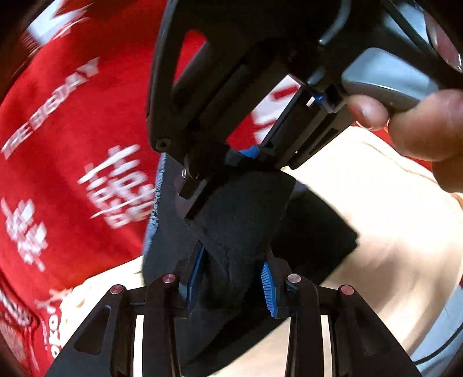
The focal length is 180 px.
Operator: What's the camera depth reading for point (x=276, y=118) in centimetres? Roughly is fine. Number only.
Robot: 30
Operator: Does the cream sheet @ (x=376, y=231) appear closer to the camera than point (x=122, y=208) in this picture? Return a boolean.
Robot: true
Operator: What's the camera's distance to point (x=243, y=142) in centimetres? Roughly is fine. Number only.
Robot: 31
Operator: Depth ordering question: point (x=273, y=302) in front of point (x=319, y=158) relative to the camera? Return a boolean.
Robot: true
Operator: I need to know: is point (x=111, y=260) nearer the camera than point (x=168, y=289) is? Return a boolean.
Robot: false
